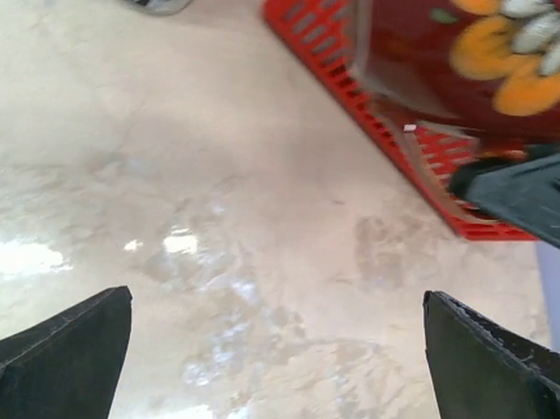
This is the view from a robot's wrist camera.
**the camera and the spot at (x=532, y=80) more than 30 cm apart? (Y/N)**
N

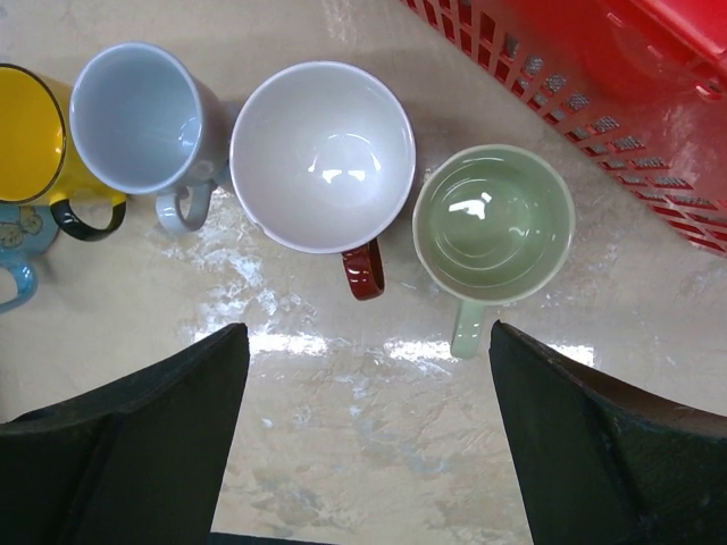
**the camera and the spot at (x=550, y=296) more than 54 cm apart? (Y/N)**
N

